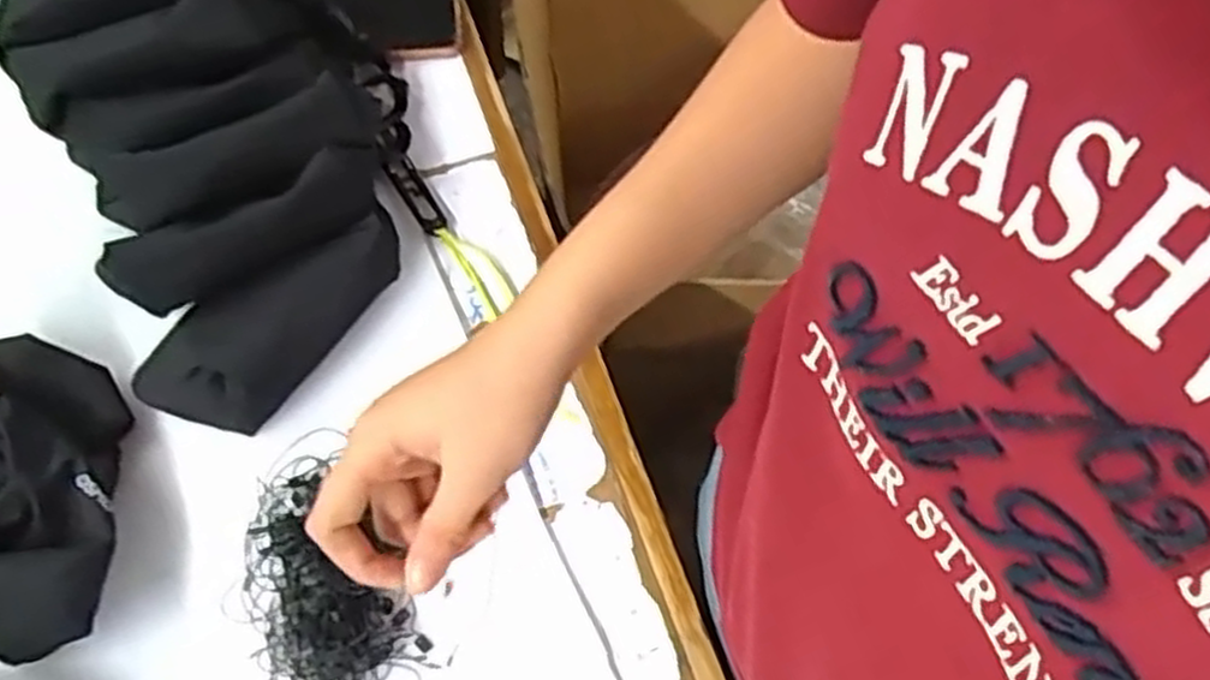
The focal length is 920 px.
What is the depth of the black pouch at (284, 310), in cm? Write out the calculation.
Opposite edges: (377, 205), (186, 420)
Real span ≈ 18.6 cm
Apparent span = √((377 − 186)² + (420 − 205)²) = 288 px
Depth = focal length × real span ÷ apparent span = 920 × 18.6 ÷ 288 = 59.4 cm
